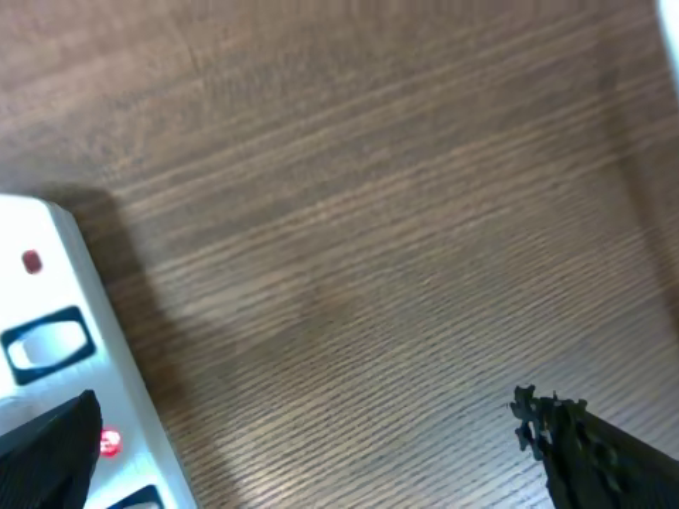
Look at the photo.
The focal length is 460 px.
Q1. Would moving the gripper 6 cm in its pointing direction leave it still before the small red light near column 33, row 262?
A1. no

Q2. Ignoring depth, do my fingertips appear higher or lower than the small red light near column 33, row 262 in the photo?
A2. The fingertips are lower in the photo.

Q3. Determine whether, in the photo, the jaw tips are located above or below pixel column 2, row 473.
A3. The jaw tips appear above pixel column 2, row 473 in the photo.

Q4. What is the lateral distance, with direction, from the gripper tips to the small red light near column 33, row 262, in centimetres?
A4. For the small red light near column 33, row 262: 8.1 cm to the left.

